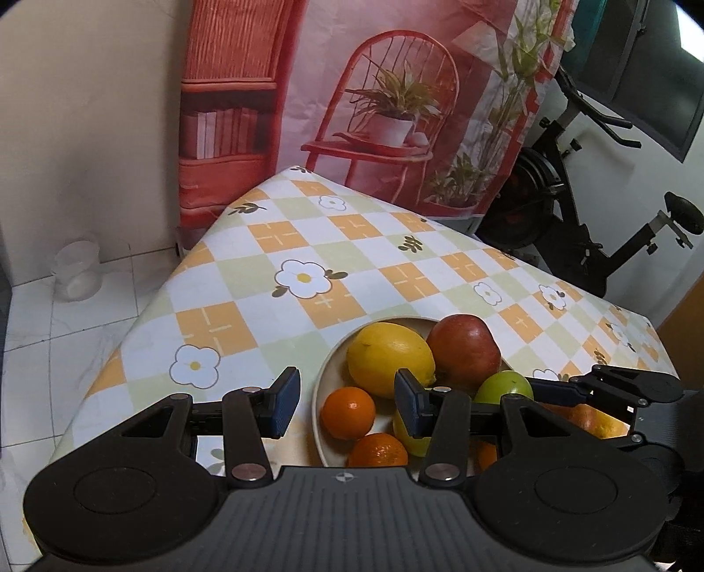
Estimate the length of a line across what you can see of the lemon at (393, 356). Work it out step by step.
Physical size ≈ 5.9 cm
Opposite edges: (349, 375), (426, 343)
Apparent size = √((426 − 349)² + (375 − 343)²) = 83 px
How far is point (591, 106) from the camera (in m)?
0.75
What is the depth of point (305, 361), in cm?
25.3
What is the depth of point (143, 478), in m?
0.05
